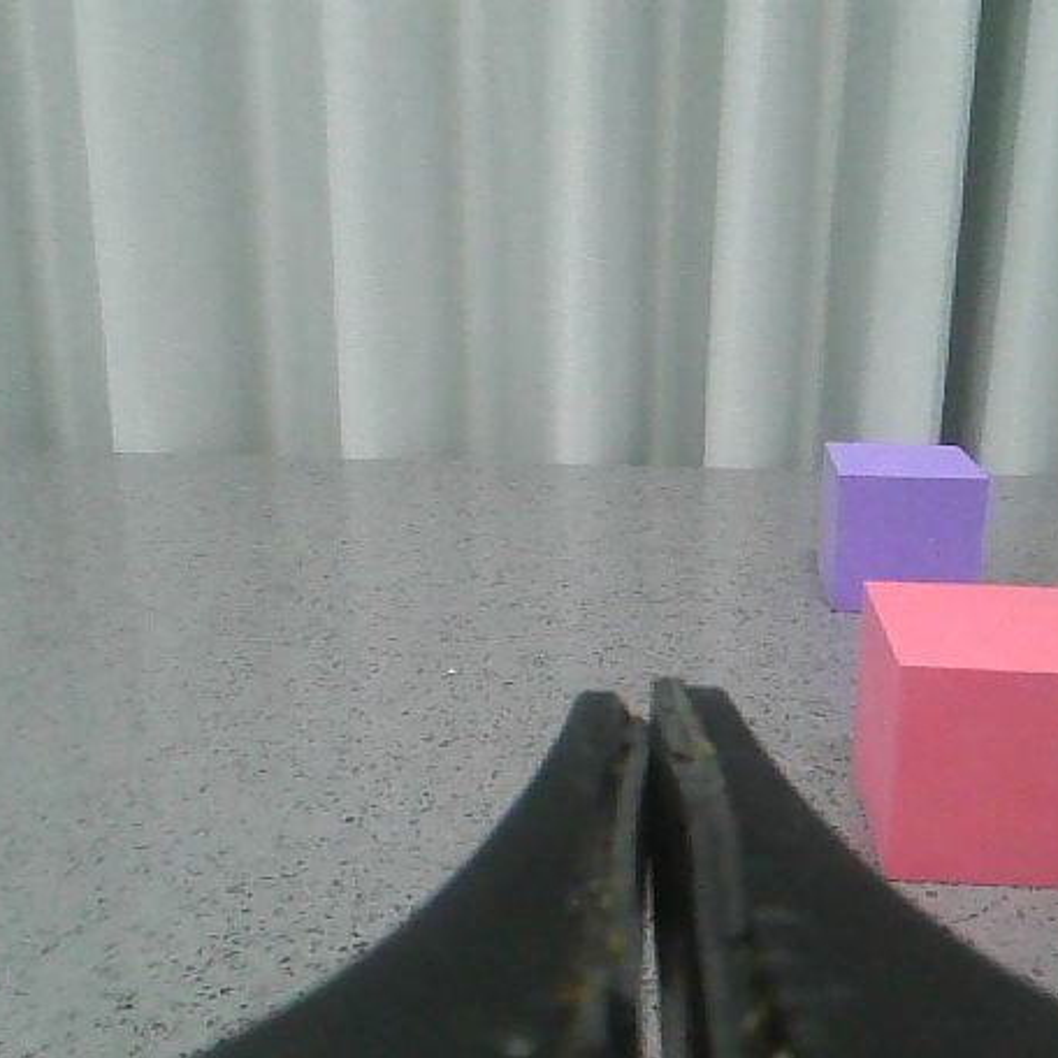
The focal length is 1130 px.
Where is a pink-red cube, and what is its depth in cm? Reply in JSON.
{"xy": [1001, 697], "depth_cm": 27.9}
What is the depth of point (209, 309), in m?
0.721
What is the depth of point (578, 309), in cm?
69.5
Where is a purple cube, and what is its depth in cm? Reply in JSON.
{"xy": [903, 511], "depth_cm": 46.9}
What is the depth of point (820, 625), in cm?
46.6
